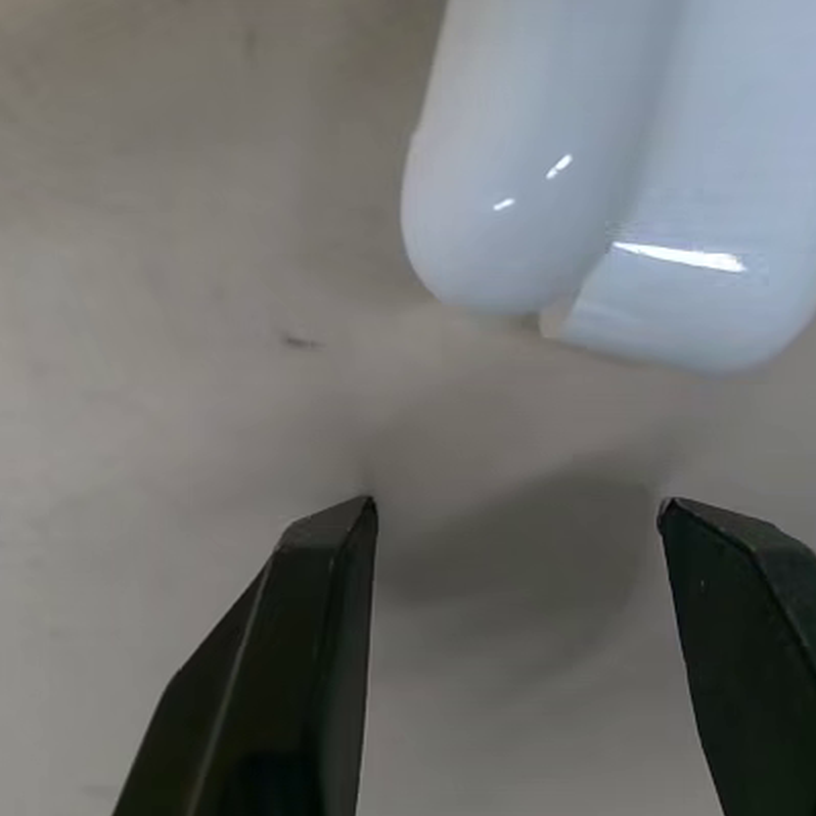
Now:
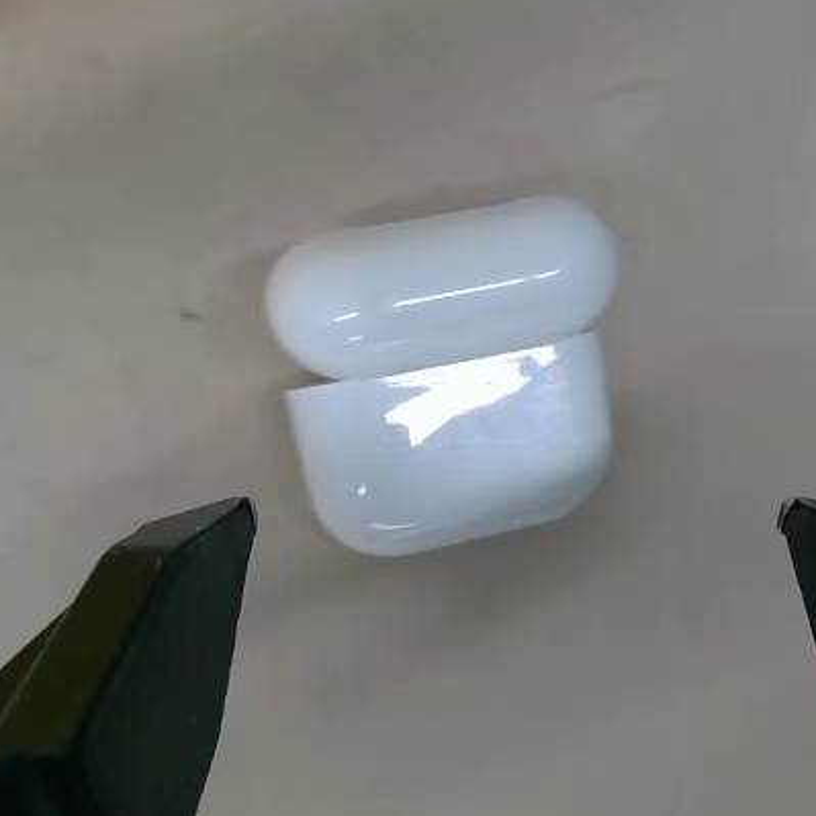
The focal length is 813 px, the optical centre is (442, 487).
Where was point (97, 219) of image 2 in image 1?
[211, 207]
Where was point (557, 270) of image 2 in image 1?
moved
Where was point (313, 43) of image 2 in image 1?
out of view
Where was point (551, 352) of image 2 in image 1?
moved
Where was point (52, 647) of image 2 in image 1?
on the gripper
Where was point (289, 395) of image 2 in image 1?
moved
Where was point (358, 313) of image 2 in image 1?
moved
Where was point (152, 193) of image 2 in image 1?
[288, 170]
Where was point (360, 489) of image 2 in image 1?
moved
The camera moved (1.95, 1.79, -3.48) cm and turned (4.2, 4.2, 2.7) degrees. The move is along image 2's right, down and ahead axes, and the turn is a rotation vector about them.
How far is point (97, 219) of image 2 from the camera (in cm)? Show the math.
In image 1: (211, 207)
Lens distortion: small
Corrected for the turn = (211, 207) rotated by (-4.2, -4.2, -2.7) degrees = (139, 279)
Parallax in y = 279 - 219 = 60 px
Pixels from centre = 279 - 487 = -208 px
Depth = (focal length × move down - pixels from centre × move ahead) / parallax = (813 × 1.79 - (-208) × (-3.48)) / 60 = (1455.27 - 723.84) / 60 = 731.43 / 60 = 12.2 cm
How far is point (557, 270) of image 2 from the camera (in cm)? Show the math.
In image 1: it moved, so can't triangulate
Depth by eye ≈ 11.4 cm
